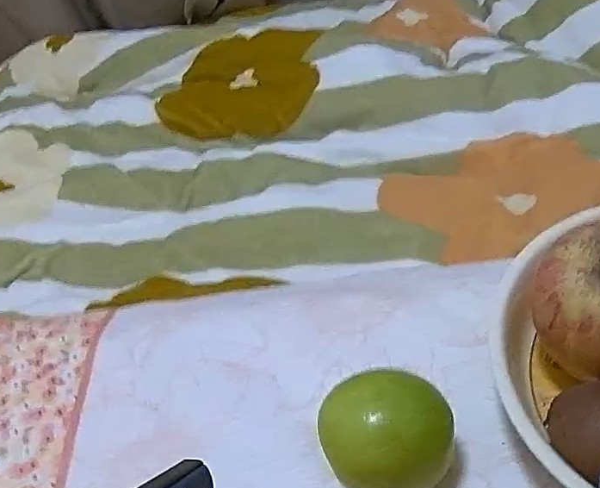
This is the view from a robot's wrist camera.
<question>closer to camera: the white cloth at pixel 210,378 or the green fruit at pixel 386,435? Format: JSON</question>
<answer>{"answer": "green fruit"}</answer>
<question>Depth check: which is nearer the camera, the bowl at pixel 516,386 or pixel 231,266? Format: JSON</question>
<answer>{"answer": "bowl at pixel 516,386"}</answer>
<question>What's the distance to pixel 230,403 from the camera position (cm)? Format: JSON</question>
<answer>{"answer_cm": 29.6}</answer>
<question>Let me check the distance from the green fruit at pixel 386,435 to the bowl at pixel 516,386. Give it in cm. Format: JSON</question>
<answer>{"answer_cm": 6.0}</answer>
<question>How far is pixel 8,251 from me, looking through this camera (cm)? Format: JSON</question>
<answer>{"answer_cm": 76.3}</answer>
